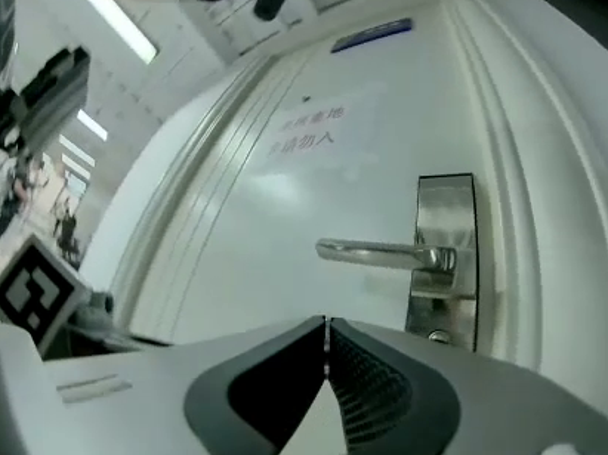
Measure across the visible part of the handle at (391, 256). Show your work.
Real size ≈ 13.1 cm
Endpoints: (316, 250), (455, 261)
Apparent size = √((455 - 316)² + (261 - 250)²) = 139 px
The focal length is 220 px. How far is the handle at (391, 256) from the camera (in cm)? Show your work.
Distance from the camera = focal length × real size / apparent size = 220 × 13.1 / 139 = 20.7 cm
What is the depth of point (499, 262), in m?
0.19
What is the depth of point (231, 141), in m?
0.68
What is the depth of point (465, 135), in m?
0.29
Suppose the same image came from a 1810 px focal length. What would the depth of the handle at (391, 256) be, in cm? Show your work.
Distance from the camera = focal length × real size / apparent size = 1810 × 13.1 / 139 = 170.6 cm
